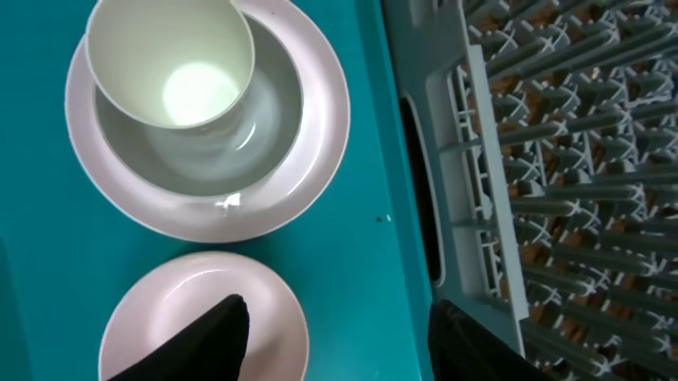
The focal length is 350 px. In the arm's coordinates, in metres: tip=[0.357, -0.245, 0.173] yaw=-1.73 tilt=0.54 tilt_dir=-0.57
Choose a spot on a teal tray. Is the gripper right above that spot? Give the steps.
Teal tray: at (78, 253)
Going straight down, the gripper lands at: (286, 241)
Offset right in the image ≈ -0.142 m
Offset up in the image ≈ -0.006 m
Image right, in the arm's axes = (cos(yaw), sin(yaw)) = (cos(-1.73), sin(-1.73)) = (-0.159, -0.987)
Image up, in the arm's axes = (-sin(yaw), cos(yaw)) = (0.987, -0.159)
Move = offset right × image right + offset up × image up = -0.142 × (-0.159, -0.987) + (-0.006) × (0.987, -0.159) = (0.017, 0.141) m
Target = tip + move = (0.357, -0.245) + (0.017, 0.141) = (0.374, -0.104) m
Distance to move = √(0.017² + 0.141²) = 0.142 m
Lined up (within 0.02 m)? 0.142 ≥ 0.02, so no
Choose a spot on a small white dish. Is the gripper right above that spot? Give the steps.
Small white dish: at (257, 210)
Going straight down, the gripper lands at: (286, 241)
Offset right in the image ≈ -0.021 m
Offset up in the image ≈ 0.025 m
Image right, in the arm's axes = (cos(yaw), sin(yaw)) = (cos(-1.73), sin(-1.73)) = (-0.159, -0.987)
Image up, in the arm's axes = (-sin(yaw), cos(yaw)) = (0.987, -0.159)
Move = offset right × image right + offset up × image up = -0.021 × (-0.159, -0.987) + 0.025 × (0.987, -0.159) = (0.028, 0.017) m
Target = tip + move = (0.357, -0.245) + (0.028, 0.017) = (0.385, -0.228) m
Distance to move = √(0.028² + 0.017²) = 0.033 m
Lined up (within 0.02 m)? 0.033 ≥ 0.02, so no
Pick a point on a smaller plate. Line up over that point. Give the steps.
Smaller plate: at (182, 289)
Going straight down, the gripper lands at: (286, 241)
Offset right in the image ≈ -0.072 m
Offset up in the image ≈ -0.031 m
Image right, in the arm's axes = (cos(yaw), sin(yaw)) = (cos(-1.73), sin(-1.73)) = (-0.159, -0.987)
Image up, in the arm's axes = (-sin(yaw), cos(yaw)) = (0.987, -0.159)
Move = offset right × image right + offset up × image up = -0.072 × (-0.159, -0.987) + (-0.031) × (0.987, -0.159) = (-0.019, 0.076) m
Target = tip + move = (0.357, -0.245) + (-0.019, 0.076) = (0.338, -0.169) m
Distance to move = √((-0.019)² + 0.076²) = 0.078 m
Lined up before the move (within 0.02 m)? 0.078 ≥ 0.02, so no
